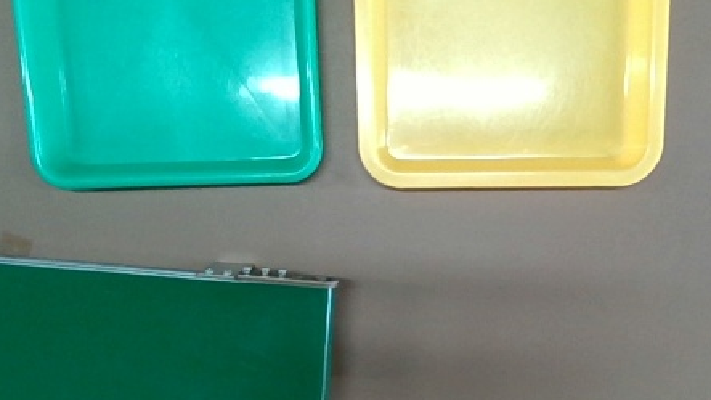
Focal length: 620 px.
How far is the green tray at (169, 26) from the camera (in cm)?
52.2
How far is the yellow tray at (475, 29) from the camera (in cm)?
53.0
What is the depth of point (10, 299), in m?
0.507
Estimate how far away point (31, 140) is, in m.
0.530
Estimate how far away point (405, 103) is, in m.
0.553
